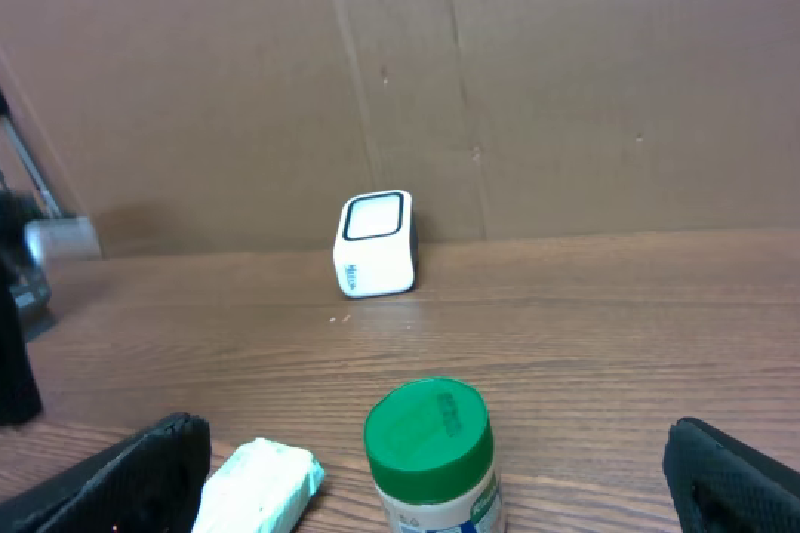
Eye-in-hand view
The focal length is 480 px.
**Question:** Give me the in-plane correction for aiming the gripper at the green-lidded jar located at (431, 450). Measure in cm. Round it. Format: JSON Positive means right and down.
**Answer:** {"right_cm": 0, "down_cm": 10}

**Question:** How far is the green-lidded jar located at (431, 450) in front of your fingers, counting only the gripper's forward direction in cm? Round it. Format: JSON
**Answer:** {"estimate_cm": 10}

